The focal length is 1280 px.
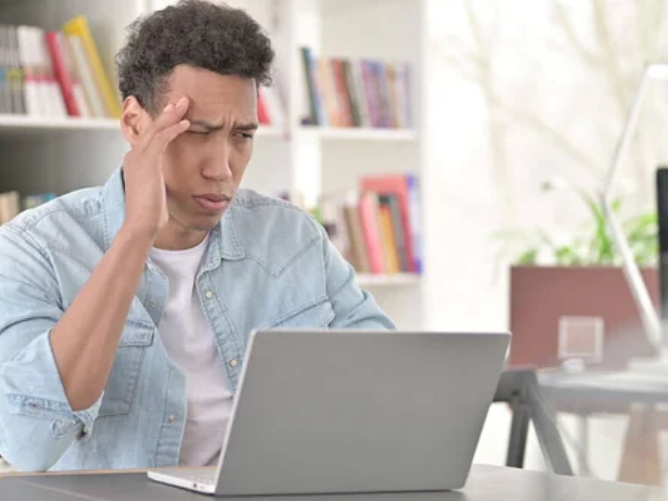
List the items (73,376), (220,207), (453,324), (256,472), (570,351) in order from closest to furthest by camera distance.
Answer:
(256,472) < (73,376) < (220,207) < (570,351) < (453,324)

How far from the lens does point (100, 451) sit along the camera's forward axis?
5.20 ft

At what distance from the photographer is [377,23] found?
398cm

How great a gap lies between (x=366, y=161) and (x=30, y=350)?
2.59m

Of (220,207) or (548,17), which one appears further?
(548,17)

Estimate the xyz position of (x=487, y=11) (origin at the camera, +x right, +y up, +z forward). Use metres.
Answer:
(0.59, 0.92, 4.91)

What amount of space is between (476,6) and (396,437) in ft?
12.8

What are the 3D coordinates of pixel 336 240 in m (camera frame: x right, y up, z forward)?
(0.01, 0.03, 3.72)

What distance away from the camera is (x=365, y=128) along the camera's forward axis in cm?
381

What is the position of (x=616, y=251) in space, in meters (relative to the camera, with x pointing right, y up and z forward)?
(0.86, 0.00, 3.91)

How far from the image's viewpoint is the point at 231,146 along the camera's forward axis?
1676 millimetres

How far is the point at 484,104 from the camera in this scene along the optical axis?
483 centimetres

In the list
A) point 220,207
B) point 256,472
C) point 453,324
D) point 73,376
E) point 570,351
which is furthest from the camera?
point 453,324

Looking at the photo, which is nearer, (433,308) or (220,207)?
(220,207)

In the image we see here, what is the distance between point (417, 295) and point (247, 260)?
6.82 feet

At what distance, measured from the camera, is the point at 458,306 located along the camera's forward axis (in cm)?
436

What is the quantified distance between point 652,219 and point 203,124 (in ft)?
8.45

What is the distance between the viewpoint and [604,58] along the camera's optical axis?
480 cm

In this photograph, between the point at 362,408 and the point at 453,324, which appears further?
the point at 453,324

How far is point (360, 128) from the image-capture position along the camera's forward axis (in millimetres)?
3799

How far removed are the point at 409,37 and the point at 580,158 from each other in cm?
122

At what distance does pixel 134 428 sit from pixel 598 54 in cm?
361

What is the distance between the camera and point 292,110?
3.62 m
